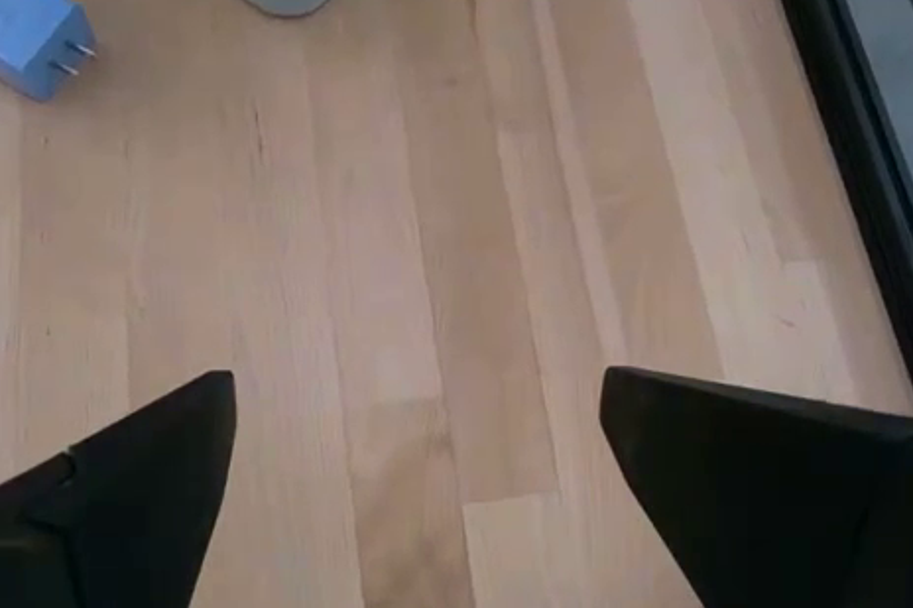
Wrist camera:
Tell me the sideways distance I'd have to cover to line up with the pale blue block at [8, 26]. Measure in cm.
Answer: 18 to the left
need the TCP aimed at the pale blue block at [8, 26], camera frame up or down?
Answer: up
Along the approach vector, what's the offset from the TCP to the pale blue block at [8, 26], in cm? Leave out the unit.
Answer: 22
